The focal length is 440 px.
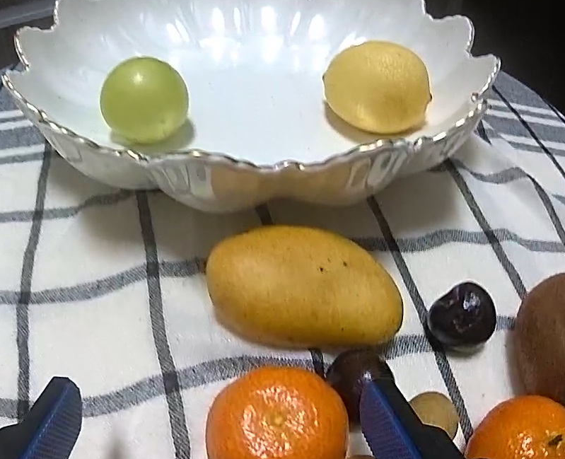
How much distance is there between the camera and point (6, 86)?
0.17m

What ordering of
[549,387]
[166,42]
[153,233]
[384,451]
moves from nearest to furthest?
1. [384,451]
2. [549,387]
3. [153,233]
4. [166,42]

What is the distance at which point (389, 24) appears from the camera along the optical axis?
299 millimetres

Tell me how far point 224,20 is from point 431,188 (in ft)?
0.69

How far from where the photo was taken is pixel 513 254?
8.33 inches

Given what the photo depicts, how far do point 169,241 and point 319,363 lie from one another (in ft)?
0.30

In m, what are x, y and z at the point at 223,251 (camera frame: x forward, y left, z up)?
(0.158, 0.022, -0.008)

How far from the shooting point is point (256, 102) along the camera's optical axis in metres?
0.27

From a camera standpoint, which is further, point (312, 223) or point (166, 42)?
point (166, 42)

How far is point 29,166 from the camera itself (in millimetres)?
230

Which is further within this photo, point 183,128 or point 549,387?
point 183,128

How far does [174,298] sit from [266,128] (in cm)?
12.2

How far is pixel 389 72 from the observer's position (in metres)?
0.22

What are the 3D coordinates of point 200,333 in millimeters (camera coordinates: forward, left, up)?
(170, 33, -42)

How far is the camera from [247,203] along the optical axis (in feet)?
0.56

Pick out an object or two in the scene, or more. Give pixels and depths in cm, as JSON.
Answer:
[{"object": "mango", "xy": [304, 284], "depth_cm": 15.2}, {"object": "lemon", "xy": [376, 86], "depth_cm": 22.1}, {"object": "green fruit", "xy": [143, 99], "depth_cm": 20.6}, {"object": "white scalloped bowl", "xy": [445, 49], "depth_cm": 25.6}]

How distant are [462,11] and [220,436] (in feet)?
2.83

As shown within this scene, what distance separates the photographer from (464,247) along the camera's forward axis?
21.4 cm
